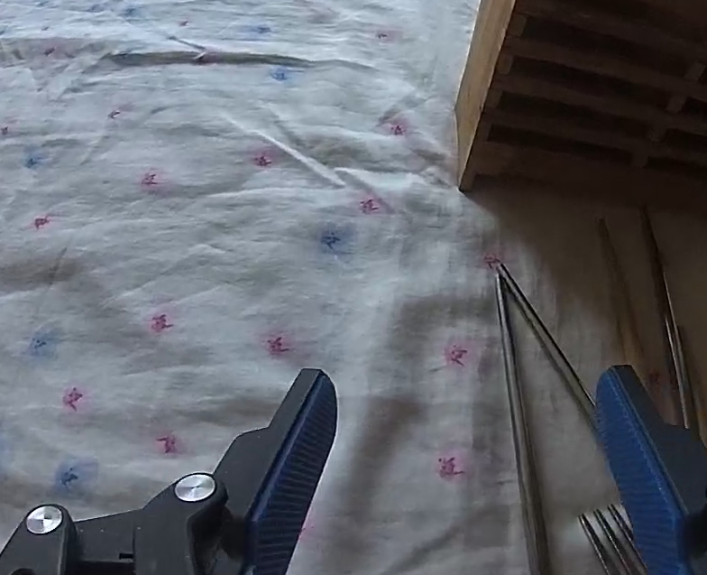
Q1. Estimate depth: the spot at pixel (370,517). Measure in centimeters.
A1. Roughly 14.9 centimeters.

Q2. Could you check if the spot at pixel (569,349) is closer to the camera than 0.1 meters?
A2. No.

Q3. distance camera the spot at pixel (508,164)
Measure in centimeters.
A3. Roughly 20.7 centimeters.

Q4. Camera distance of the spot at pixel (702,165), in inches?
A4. Roughly 7.6 inches.

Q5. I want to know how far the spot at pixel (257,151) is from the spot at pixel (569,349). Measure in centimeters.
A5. Roughly 14.1 centimeters.

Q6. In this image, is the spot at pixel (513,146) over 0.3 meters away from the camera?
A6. No.

